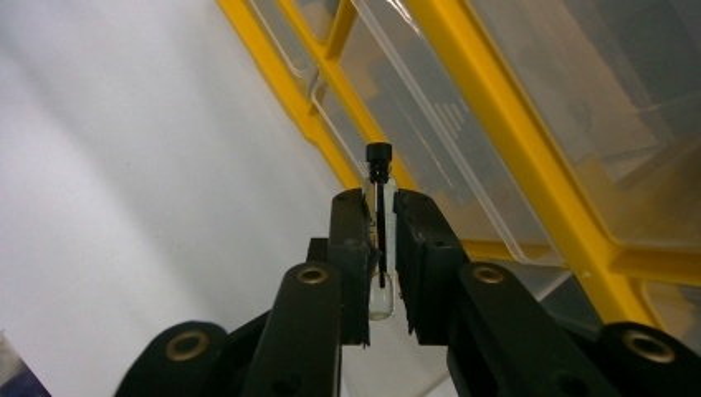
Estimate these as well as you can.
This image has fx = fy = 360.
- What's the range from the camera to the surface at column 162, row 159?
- 11.0 inches
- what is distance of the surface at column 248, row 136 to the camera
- 11.6 inches
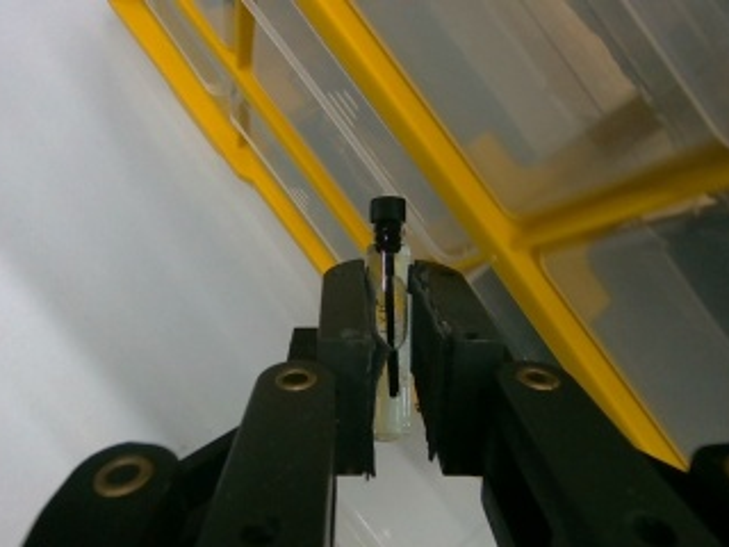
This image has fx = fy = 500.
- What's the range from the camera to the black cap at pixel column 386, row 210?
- 3.6 inches
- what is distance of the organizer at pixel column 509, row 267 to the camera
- 5.4 inches
